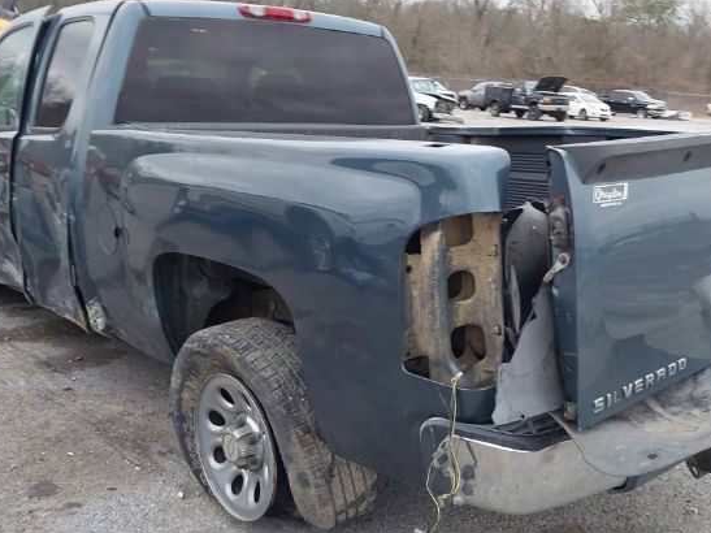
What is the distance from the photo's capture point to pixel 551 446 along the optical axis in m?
2.25

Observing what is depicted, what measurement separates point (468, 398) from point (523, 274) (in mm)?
469

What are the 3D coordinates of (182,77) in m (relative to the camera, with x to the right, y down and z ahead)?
(-0.85, -0.93, 3.95)

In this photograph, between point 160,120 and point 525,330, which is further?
point 160,120

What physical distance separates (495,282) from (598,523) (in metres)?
1.45

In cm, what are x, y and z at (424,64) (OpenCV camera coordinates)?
(584, -1708, 6741)

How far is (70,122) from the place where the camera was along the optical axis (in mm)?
3874

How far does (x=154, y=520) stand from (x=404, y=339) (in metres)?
1.51

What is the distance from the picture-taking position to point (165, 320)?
11.5 ft

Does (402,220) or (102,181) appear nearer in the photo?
(402,220)

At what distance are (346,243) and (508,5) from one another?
77.4 meters

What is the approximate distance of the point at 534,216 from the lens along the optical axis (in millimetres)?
2676

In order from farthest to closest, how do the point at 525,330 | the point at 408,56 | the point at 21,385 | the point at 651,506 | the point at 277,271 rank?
the point at 408,56
the point at 21,385
the point at 651,506
the point at 277,271
the point at 525,330

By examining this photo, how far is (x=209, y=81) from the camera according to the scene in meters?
4.04

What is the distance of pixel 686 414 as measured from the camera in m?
2.58

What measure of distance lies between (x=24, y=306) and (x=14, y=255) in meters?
1.59

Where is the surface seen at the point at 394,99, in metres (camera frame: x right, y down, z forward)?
(0.24, -1.00, 4.79)

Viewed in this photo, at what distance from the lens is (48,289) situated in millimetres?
4337

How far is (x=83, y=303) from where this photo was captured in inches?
158

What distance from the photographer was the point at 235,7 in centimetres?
422

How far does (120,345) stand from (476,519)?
9.60 feet

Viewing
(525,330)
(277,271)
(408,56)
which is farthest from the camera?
(408,56)

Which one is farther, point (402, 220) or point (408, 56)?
point (408, 56)
